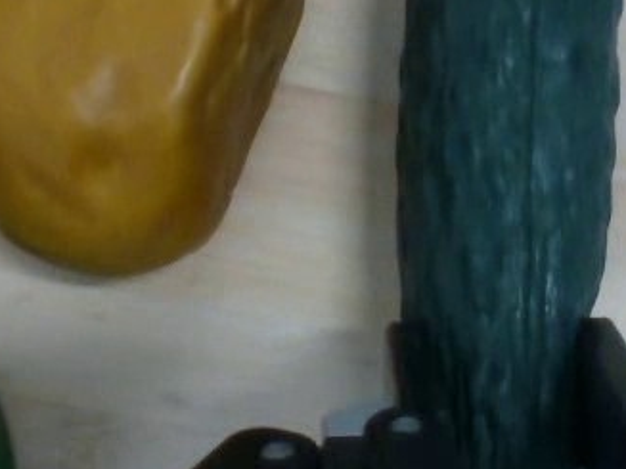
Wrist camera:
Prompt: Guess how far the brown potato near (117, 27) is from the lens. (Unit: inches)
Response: 7.5 inches

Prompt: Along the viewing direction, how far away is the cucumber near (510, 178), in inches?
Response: 7.5 inches

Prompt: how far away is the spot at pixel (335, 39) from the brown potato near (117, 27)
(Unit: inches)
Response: 2.4 inches

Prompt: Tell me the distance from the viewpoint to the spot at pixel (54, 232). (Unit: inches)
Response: 7.8 inches

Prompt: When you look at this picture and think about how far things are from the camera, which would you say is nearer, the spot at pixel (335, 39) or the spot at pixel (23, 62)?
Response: the spot at pixel (23, 62)

